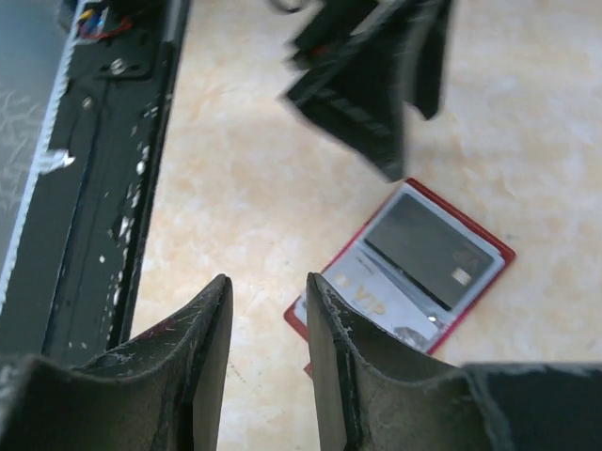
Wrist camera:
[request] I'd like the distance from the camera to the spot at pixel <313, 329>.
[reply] 0.122 metres
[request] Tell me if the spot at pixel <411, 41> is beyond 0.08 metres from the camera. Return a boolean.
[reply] True
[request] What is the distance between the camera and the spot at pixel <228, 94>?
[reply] 0.400 metres
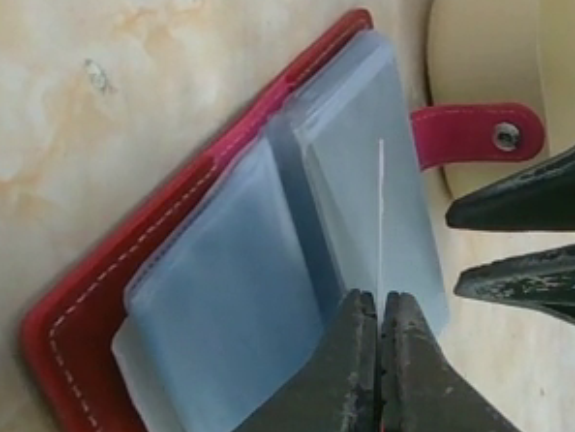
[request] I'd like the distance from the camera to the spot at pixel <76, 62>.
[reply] 0.143 metres
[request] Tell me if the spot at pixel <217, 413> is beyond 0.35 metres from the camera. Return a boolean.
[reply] False
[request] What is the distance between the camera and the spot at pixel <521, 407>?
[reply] 0.426 metres
